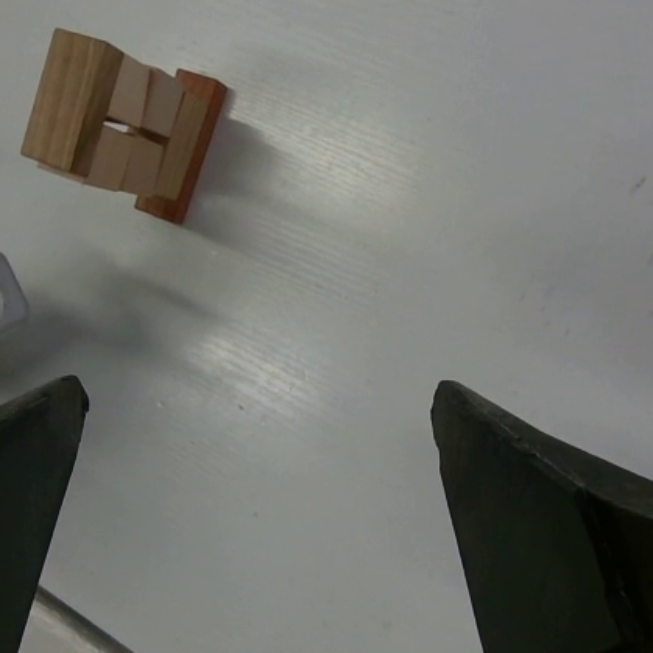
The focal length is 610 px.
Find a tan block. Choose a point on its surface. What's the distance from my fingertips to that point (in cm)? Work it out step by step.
Where the fingertips would meet: pixel (255, 392), depth: about 14.9 cm
Tan block: pixel (80, 77), depth: about 27.0 cm
Ahead = object depth - fingertip depth = 27.0 - 14.9 = 12.1 cm
Right of the fingertips: about -8.2 cm
Down from the fingertips: about -12.5 cm
Distance = sqrt(ahead^2 + right^2 + down^2) = sqrt(12.1^2 + (-8.2)^2 + (-12.5)^2) = 19.2 cm
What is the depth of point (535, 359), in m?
0.325
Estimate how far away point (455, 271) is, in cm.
33.7
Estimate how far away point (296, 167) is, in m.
0.363
